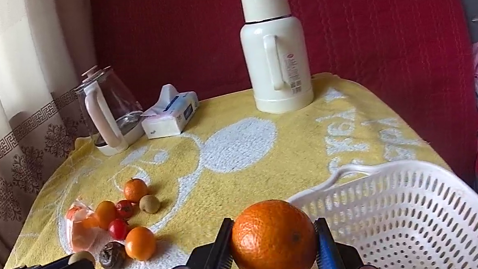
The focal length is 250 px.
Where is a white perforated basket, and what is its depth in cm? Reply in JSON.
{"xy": [413, 222], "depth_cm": 20.5}
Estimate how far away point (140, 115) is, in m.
0.550
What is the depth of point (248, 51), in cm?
44.3
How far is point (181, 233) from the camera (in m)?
0.281
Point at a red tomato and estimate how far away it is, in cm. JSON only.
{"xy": [117, 229], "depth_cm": 27.9}
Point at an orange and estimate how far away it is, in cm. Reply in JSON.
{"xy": [273, 237], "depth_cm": 9.6}
